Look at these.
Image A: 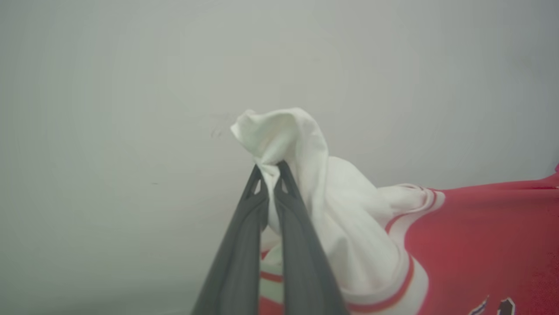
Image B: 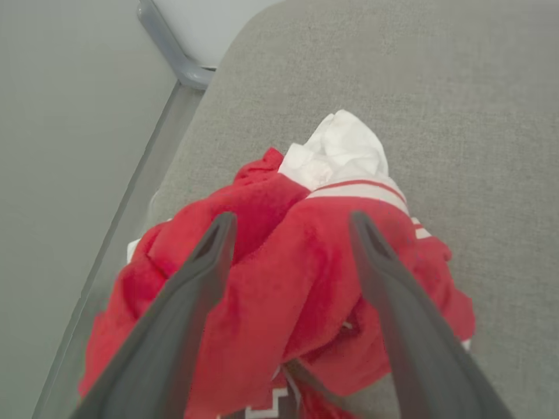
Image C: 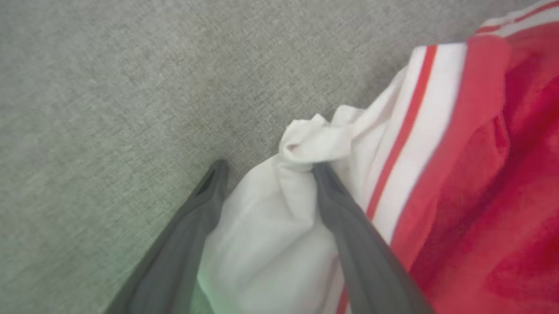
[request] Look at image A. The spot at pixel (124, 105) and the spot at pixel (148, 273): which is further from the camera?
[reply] the spot at pixel (148, 273)
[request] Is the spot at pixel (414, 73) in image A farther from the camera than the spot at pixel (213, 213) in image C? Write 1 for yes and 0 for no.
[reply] 1
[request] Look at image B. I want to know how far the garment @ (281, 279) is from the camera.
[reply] about 4.5 inches
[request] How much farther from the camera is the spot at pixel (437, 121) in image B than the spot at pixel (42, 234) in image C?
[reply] 4.7 inches
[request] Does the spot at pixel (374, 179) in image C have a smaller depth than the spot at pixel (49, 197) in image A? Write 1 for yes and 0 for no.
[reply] 1
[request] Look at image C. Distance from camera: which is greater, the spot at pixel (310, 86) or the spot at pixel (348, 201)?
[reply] the spot at pixel (310, 86)
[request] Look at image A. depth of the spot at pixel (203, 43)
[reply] about 12.8 inches
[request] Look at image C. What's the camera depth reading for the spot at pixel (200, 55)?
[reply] about 3.7 inches
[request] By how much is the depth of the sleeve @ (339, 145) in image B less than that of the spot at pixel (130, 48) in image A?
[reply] 4.3 inches
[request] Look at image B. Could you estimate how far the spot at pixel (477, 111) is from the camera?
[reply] about 7.7 inches
